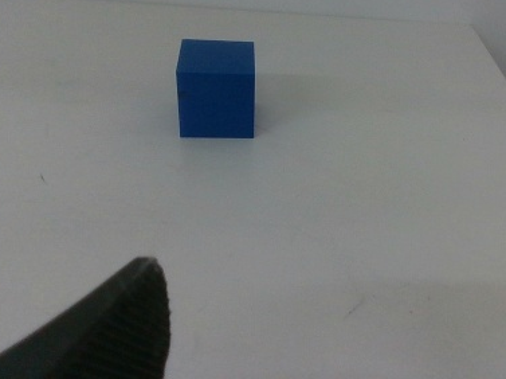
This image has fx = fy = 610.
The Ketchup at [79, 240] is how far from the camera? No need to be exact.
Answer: I can't spot any Ketchup.
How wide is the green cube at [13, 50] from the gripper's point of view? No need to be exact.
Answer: The camera can't see the green cube from here.
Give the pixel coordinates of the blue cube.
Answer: [219, 88]
